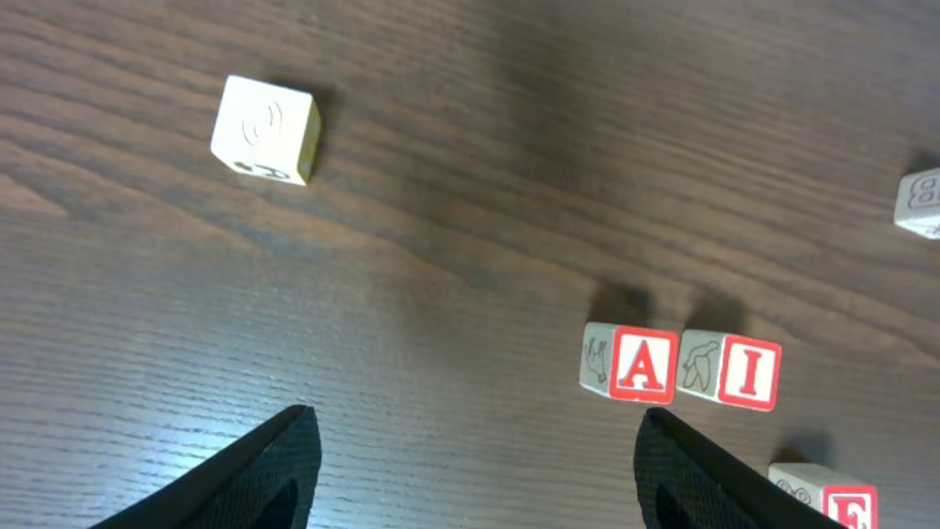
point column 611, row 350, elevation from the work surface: 28 millimeters
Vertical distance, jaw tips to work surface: 117 millimeters
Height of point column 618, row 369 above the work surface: 30 millimeters
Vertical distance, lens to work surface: 212 millimeters
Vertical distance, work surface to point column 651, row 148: 0 millimeters
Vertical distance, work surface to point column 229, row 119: 30 millimeters
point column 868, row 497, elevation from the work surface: 30 millimeters
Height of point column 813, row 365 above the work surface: 0 millimeters
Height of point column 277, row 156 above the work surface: 30 millimeters
